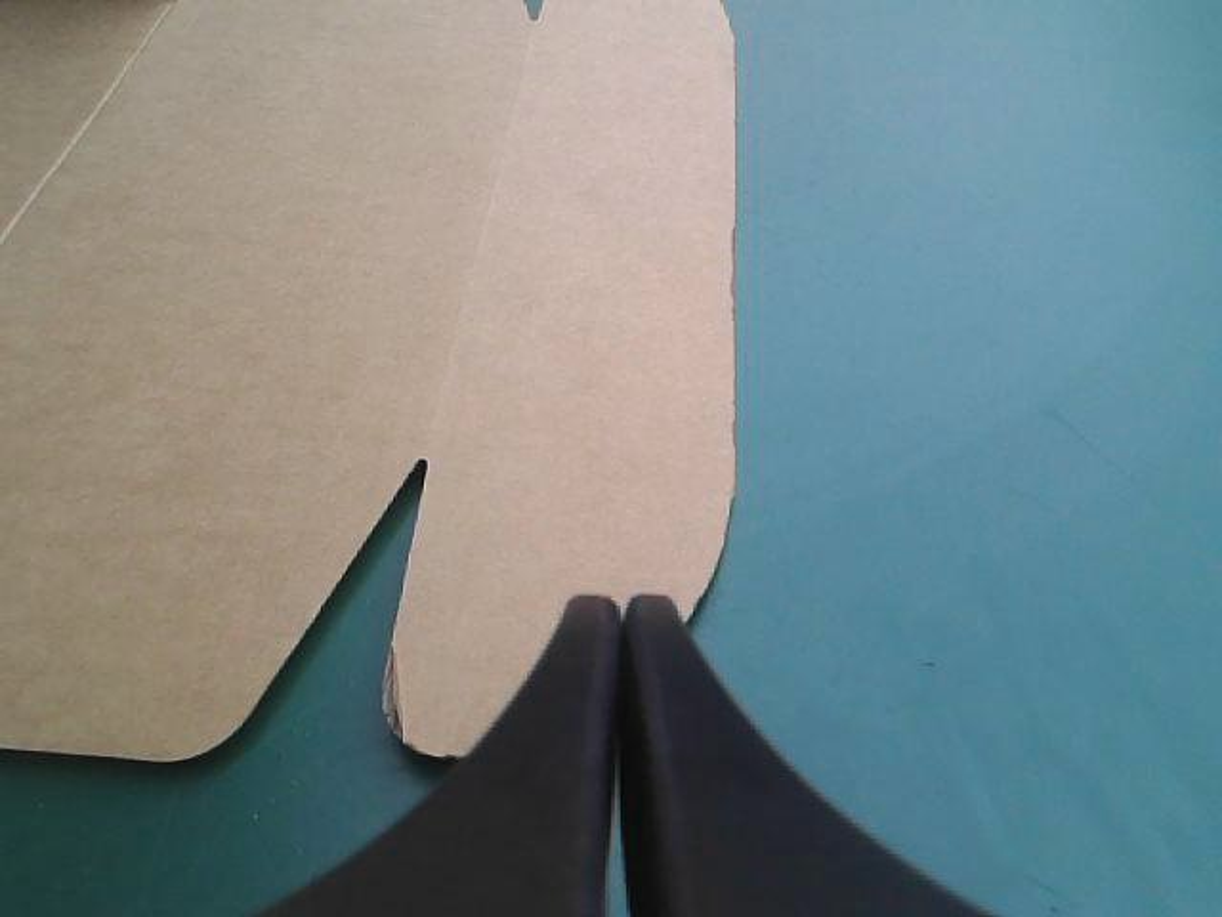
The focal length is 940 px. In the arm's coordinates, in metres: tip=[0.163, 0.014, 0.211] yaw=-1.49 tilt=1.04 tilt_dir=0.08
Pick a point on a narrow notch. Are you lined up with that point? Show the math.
Narrow notch: pixel (411, 482)
Where the gripper would land if lowered vertically: (603, 902)
Gap right in the picture ≈ -0.062 m
Gap up in the picture ≈ 0.116 m
Picture right, in the arm's axes = (cos(yaw), sin(yaw)) = (cos(-1.49), sin(-1.49)) = (0.081, -0.997)
Picture up, in the arm's axes = (-sin(yaw), cos(yaw)) = (0.997, 0.081)
Move = gap right × picture right + gap up × picture up = -0.062 × (0.081, -0.997) + 0.116 × (0.997, 0.081) = (0.111, 0.071) m
New position = tip + move = (0.163, 0.014) + (0.111, 0.071) = (0.274, 0.085) m
Length of the move = √(0.111² + 0.071²) = 0.132 m
Lined up (within 0.02 m)? 0.132 ≥ 0.02, so no
